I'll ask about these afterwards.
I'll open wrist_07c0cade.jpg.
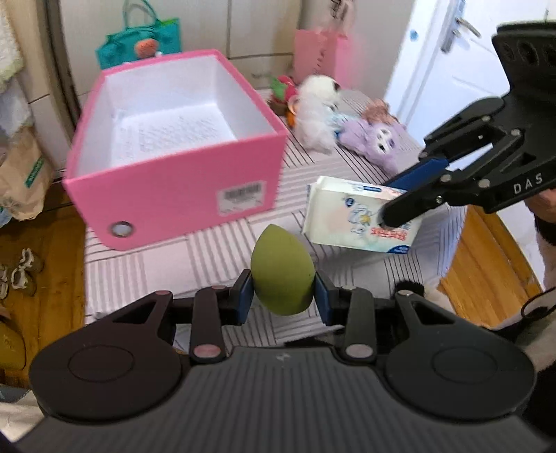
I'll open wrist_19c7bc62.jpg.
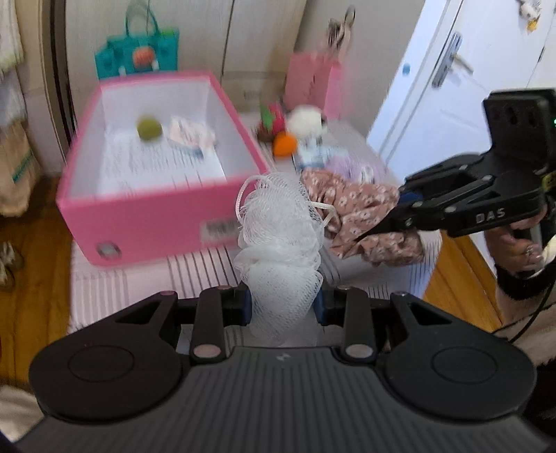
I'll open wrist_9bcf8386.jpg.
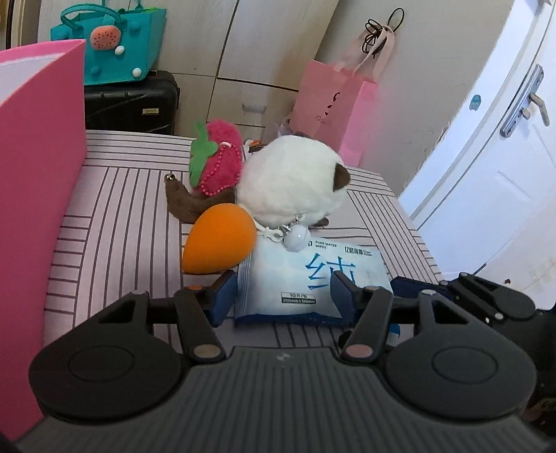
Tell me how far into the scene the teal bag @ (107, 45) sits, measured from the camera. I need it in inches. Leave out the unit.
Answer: 17
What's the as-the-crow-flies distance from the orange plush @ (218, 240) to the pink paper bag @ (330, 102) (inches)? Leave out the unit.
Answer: 25
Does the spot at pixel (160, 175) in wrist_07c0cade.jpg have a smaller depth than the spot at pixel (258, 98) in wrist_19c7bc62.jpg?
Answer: yes
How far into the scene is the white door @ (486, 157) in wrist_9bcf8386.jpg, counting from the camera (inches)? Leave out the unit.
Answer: 19
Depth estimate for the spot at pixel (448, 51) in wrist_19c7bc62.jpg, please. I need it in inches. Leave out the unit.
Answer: 23
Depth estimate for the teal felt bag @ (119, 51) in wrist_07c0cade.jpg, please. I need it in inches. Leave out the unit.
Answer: 24
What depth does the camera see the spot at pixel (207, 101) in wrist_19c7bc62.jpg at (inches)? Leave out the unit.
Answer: 17
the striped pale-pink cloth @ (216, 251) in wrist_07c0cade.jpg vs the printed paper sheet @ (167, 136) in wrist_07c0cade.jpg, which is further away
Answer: printed paper sheet
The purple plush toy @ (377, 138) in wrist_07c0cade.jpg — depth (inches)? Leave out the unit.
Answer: 15
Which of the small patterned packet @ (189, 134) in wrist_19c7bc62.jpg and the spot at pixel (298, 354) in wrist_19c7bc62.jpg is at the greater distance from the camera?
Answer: small patterned packet @ (189, 134) in wrist_19c7bc62.jpg
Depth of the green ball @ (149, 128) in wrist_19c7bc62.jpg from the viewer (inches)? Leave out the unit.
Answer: 15
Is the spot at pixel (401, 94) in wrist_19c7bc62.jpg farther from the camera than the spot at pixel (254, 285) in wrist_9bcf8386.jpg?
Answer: yes
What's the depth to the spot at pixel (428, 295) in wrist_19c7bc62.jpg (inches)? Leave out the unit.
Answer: 44
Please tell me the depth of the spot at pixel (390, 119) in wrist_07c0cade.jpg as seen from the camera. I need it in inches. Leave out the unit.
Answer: 16
